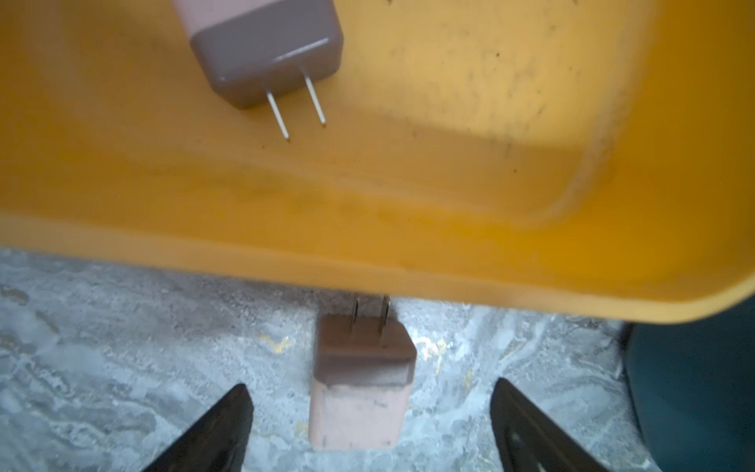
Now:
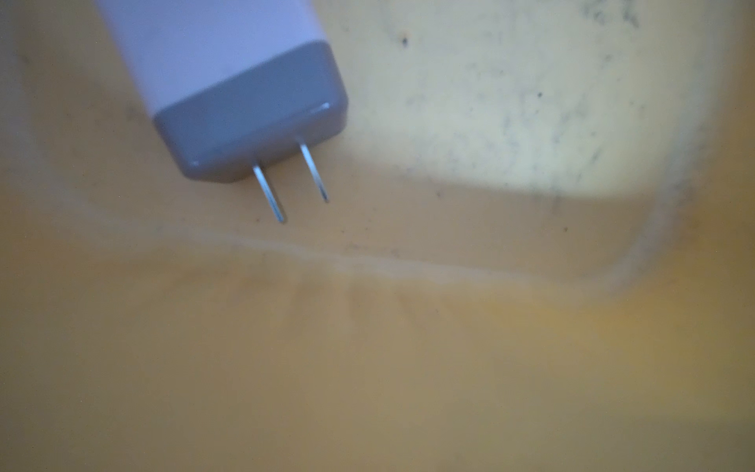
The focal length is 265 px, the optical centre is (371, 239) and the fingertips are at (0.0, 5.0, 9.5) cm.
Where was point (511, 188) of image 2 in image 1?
[472, 133]
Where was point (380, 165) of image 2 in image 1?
[367, 105]
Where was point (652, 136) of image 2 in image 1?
[585, 97]
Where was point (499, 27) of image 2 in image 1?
out of view
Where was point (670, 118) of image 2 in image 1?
[599, 83]
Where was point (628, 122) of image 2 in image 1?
[566, 83]
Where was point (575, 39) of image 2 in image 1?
[527, 10]
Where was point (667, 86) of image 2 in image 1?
[597, 56]
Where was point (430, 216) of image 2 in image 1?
[407, 152]
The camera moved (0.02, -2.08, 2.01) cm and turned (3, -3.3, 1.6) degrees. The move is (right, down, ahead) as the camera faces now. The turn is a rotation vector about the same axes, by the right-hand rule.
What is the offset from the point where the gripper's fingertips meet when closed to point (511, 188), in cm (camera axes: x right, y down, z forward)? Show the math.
In image 1: (472, 133)
Lens distortion: small
Without the rotation = (472, 133) rotated by (-3, 3.3, -1.6) degrees = (485, 144)
Parallax in y = 144 - 188 = -44 px
Pixels from centre = 144 - 239 = -95 px
Depth = (focal length * move down - pixels from centre * move ahead) / parallax = (265 * (-2.08) - (-95) * 2.01) / (-44) = (-551.2 - (-190.95)) / (-44) = -360.25 / (-44) = 8.2 cm
Right of the camera = (x - centre x) * depth / focal length = (511 - 371) * 8.2 / 265 = 4.3 cm
Down from the camera = (y - centre y) * depth / focal length = (188 - 239) * 8.2 / 265 = -1.6 cm
From the fingertips = (right, down, depth) - fingertips = (4.3, -1.6, 8.2) - (0.0, 5.0, 9.5) = (4.3, -6.6, -1.3) cm
Between the fingers? no
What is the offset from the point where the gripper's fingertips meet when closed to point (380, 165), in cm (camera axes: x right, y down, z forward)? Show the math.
In image 1: (367, 105)
Lens distortion: small, but non-square pixels can throw off triangulation
Depth by eye: about 8.3 cm
Right of the camera = (x - centre x) * depth / focal length = (380 - 371) * 8.3 / 265 = 0.3 cm
Down from the camera = (y - centre y) * depth / focal length = (165 - 239) * 8.3 / 265 = -2.3 cm
From the fingertips = (right, down, depth) - fingertips = (0.3, -2.3, 8.3) - (0.0, 5.0, 9.5) = (0.3, -7.3, -1.2) cm
Between the fingers? no
